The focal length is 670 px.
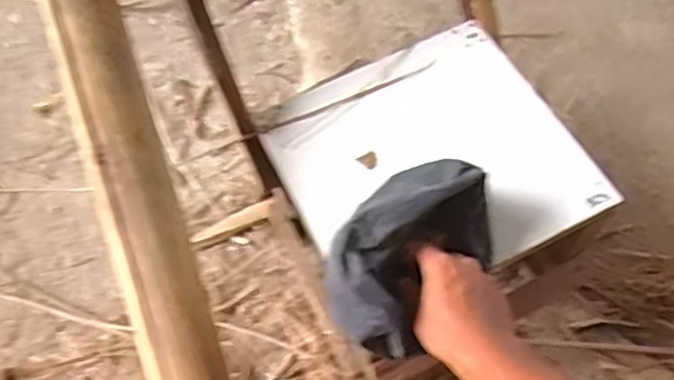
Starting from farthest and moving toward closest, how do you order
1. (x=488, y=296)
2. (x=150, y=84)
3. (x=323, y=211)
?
1. (x=150, y=84)
2. (x=323, y=211)
3. (x=488, y=296)

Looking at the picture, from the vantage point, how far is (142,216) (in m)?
0.577

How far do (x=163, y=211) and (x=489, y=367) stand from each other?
12.02 inches

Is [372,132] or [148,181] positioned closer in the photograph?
[148,181]

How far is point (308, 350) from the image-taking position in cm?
77.3

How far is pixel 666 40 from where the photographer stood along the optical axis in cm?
104.6

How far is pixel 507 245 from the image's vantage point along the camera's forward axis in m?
0.656

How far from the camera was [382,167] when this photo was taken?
2.276ft

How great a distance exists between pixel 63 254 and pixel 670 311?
0.768 meters

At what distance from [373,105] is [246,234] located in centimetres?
26.6

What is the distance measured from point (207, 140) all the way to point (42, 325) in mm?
328

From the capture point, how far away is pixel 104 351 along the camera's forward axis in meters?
0.795

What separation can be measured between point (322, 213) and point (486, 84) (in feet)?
0.772

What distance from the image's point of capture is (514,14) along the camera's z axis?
1070 mm

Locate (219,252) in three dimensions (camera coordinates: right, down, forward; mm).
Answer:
(-152, 81, 863)

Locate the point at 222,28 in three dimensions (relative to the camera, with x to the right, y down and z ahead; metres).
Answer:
(-0.181, -0.255, 1.052)

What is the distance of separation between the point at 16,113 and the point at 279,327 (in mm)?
505

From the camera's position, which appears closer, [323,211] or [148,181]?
[148,181]

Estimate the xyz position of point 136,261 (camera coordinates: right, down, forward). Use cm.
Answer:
(-17.1, 6.1, 56.7)

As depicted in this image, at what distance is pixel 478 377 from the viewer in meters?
0.475

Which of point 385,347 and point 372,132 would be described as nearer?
point 385,347

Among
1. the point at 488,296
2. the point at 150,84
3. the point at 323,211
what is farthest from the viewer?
the point at 150,84

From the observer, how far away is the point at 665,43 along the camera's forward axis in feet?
3.434
